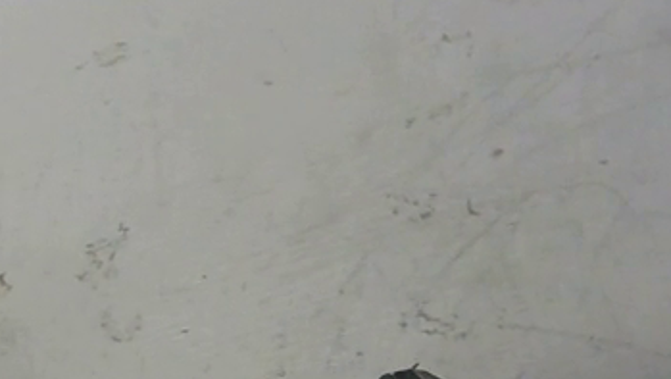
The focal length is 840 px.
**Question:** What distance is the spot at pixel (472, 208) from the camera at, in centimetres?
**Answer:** 38.1 centimetres

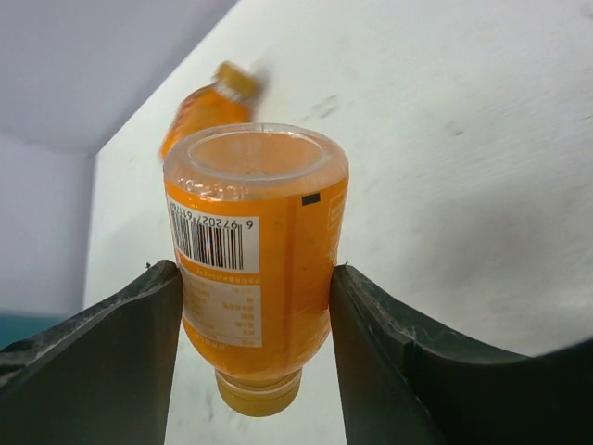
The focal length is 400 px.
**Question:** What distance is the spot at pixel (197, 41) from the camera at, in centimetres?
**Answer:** 53.4 centimetres

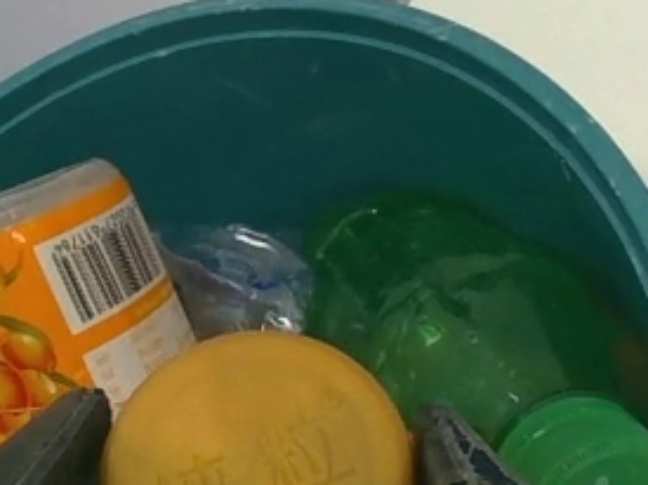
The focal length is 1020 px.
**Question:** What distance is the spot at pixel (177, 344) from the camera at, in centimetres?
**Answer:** 22.1 centimetres

